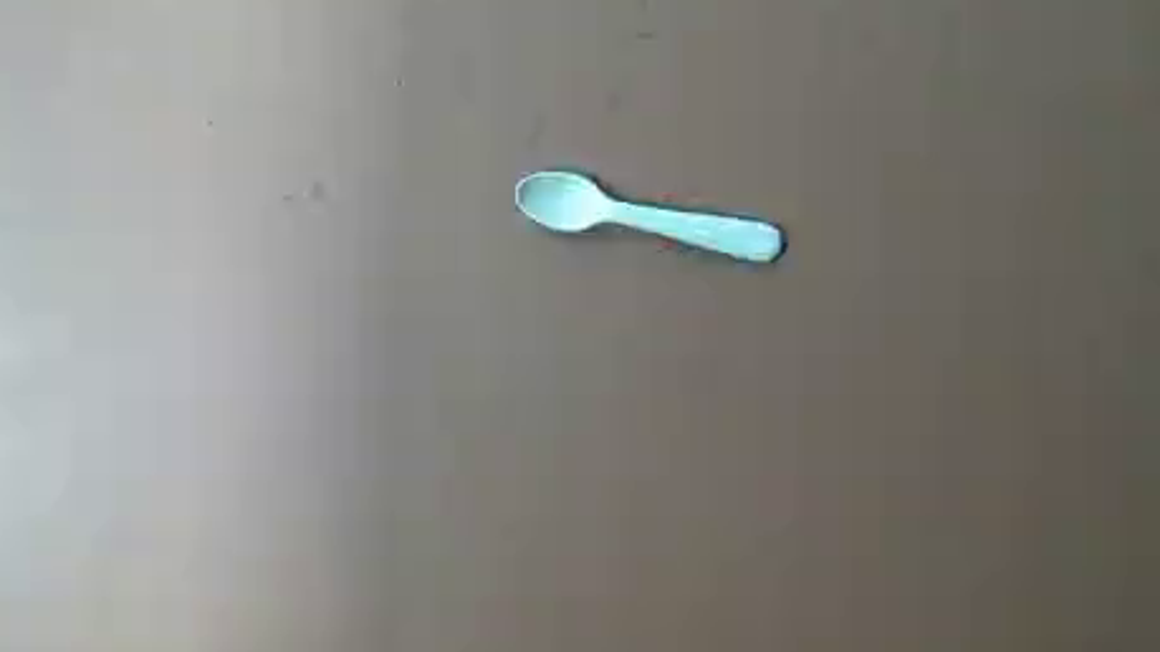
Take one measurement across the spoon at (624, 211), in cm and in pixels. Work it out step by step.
Physical size ≈ 15.9 cm
Opposite edges: (515, 194), (783, 236)
Apparent size = √((783 − 515)² + (236 − 194)²) = 271 px
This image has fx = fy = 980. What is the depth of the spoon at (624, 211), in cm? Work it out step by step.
Distance = focal length × physical size / apparent size = 980 × 15.9 / 271 = 57.5 cm
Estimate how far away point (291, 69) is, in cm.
57.2
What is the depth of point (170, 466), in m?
0.615
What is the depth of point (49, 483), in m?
0.620
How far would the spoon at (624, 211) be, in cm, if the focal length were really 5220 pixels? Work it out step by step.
Distance = focal length × physical size / apparent size = 5220 × 15.9 / 271 = 306.3 cm
